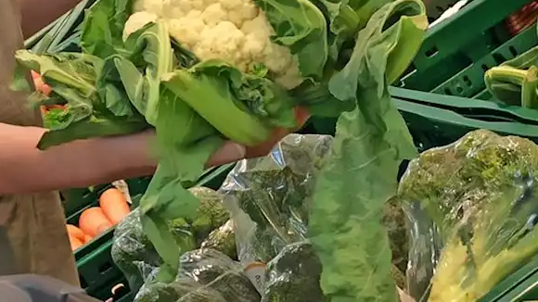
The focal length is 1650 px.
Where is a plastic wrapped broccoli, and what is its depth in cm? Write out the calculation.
Pixel: (275, 195)
Opposite edges: (241, 260), (308, 135)
Size in pixels = √((308 − 241)² + (260 − 135)²) = 142 px
Real size ≈ 12.4 cm
Distance = focal length × real size ÷ size in pixels = 1650 × 12.4 ÷ 142 = 144.1 cm
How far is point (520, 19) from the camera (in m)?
1.746
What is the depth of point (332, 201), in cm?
117.6
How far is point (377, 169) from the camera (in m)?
1.147
